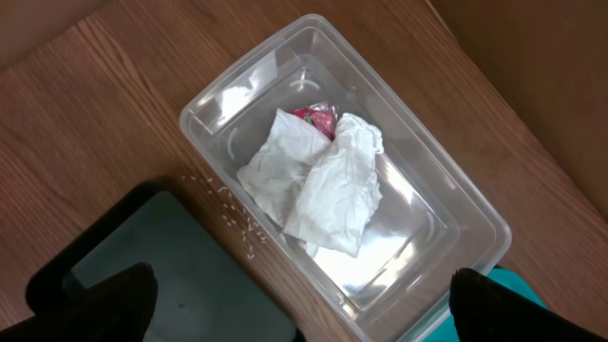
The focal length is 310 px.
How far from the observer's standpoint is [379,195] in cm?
37.3

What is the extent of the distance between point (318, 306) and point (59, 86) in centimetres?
43.1

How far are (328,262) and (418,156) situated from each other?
6.74 inches

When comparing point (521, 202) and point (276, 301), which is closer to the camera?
point (276, 301)

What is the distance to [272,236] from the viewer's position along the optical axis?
30.5cm

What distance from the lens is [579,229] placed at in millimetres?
428

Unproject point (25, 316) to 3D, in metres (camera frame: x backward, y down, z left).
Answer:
(-0.356, 0.169, 0.327)

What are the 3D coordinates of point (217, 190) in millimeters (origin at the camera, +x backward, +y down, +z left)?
(-391, 24, 112)

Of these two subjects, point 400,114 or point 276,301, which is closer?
point 400,114

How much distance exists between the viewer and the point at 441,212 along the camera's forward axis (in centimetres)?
40.3

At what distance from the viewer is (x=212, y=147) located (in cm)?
39.3

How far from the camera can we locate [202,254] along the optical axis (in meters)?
0.379

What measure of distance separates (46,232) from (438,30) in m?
0.581

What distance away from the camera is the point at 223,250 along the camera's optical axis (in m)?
0.383

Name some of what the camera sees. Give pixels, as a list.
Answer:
- clear plastic tub (408,237)

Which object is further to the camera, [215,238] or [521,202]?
[521,202]

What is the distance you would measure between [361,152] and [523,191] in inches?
9.91

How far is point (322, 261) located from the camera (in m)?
0.390
